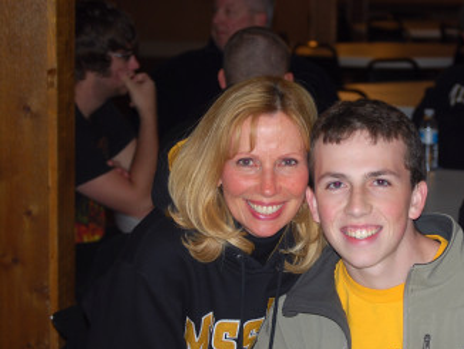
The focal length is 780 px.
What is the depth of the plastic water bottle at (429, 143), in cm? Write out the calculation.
Opposite edges: (426, 108), (433, 169)
Real span ≈ 29.1 cm
Span in pixels = √((433 - 426)² + (169 - 108)²) = 61 px
Distance = focal length · real span / span in pixels = 780 · 29.1 / 61 = 372.1 cm
